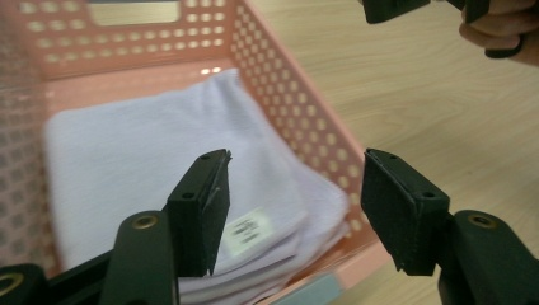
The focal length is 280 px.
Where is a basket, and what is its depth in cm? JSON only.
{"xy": [79, 61], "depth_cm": 27.5}
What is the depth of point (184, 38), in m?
0.308
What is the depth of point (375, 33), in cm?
47.6
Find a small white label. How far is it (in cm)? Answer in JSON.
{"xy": [249, 229], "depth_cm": 17.0}
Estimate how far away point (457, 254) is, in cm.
6.1
